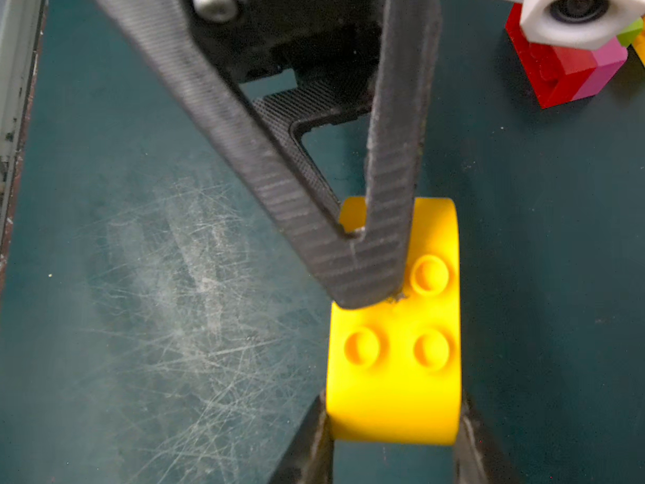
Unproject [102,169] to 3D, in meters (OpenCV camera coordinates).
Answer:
(-0.127, -0.041, 0.231)

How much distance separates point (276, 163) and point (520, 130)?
192 millimetres

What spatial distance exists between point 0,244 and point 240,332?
0.470ft

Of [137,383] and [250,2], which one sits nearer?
[250,2]

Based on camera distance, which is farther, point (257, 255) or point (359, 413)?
point (257, 255)

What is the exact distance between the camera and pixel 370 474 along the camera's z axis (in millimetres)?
172

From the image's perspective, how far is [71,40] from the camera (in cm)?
26.0

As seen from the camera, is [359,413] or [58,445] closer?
[359,413]

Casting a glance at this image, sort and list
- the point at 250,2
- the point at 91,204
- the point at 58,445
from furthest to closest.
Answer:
1. the point at 91,204
2. the point at 58,445
3. the point at 250,2

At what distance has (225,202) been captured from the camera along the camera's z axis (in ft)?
0.707

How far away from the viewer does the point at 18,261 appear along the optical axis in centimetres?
22.3

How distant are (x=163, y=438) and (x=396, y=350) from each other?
0.150 metres

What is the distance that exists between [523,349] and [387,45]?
16.7 centimetres

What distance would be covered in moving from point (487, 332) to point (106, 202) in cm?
22.3

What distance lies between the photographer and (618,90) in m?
0.200

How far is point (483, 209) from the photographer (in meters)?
0.194

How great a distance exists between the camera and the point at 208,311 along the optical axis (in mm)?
201

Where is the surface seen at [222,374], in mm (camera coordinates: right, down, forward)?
(-48, 61, 193)

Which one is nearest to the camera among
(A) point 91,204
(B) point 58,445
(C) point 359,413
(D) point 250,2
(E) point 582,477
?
(D) point 250,2

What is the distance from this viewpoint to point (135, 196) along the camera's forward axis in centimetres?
22.4

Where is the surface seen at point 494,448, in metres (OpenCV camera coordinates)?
(0.037, 0.041, 0.073)

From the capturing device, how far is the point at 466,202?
196mm

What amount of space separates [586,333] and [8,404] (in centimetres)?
29.1
